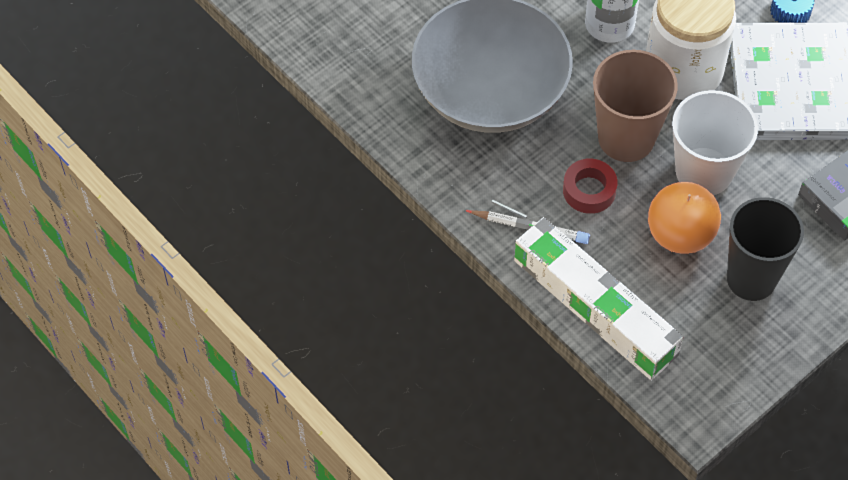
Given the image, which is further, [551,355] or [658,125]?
[551,355]

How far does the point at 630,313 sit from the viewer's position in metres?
1.80

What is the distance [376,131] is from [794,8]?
1.531ft

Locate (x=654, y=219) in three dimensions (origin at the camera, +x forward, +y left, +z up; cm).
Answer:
(184.9, -22.6, 2.0)

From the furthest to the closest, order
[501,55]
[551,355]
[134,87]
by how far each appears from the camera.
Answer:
[134,87] > [551,355] > [501,55]

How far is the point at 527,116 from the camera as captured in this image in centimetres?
194.9

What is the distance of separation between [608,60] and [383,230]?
77.2 cm

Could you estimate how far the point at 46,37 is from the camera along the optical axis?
9.068 ft

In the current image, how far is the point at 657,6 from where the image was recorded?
74.79 inches

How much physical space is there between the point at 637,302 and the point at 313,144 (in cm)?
95.3

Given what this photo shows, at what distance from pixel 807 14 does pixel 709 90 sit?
148mm

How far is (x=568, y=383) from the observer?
2.48m

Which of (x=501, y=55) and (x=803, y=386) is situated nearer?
(x=803, y=386)

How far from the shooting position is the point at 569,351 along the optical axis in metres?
1.83

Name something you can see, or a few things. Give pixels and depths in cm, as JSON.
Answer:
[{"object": "bowl", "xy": [492, 63], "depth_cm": 199.5}]

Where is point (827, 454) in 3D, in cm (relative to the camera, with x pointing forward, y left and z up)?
(242.7, -52.0, -27.7)

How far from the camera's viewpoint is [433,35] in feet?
6.46

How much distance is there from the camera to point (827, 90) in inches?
77.18
